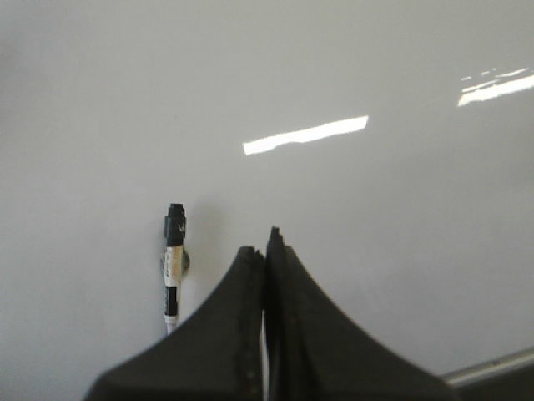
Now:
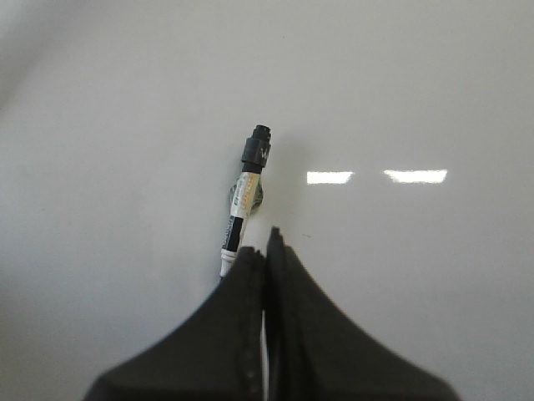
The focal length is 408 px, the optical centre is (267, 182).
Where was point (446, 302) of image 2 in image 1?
[351, 307]
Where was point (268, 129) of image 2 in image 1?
[181, 205]
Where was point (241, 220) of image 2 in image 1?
[175, 288]
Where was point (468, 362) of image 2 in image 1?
hidden
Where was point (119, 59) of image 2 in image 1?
[30, 167]
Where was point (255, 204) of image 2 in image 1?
[184, 268]
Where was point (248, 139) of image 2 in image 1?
[165, 218]
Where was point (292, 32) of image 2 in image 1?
[183, 112]
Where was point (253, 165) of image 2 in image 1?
[174, 240]
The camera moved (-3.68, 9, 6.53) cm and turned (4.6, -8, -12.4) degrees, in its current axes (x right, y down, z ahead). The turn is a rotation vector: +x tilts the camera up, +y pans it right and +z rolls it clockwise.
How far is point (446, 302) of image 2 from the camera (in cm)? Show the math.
Match in image 1: (351, 307)
Lens distortion: small
Without the rotation = (351, 307) rotated by (-4.6, 8, 12.4) degrees = (381, 372)
Shift in y = 372 − 302 = 70 px
Pixels from centre = 372 − 182 = 190 px
Depth = (focal length × move down − pixels from centre × move ahead) / shift = (408 × 9 − 190 × 6.53) / 70 = (3672 − 1240.7) / 70 = 2431.3 / 70 = 34.7 cm
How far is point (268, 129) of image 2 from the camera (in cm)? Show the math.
Match in image 1: (181, 205)
Lens distortion: small
Without the rotation = (181, 205) rotated by (-4.6, 8, 12.4) degrees = (232, 224)
Shift in y = 224 − 129 = 95 px
Pixels from centre = 224 − 182 = 42 px
Depth = (focal length × move down − pixels from centre × move ahead) / shift = (408 × 9 − 42 × 6.53) / 95 = (3672 − 274.26) / 95 = 3397.74 / 95 = 35.8 cm
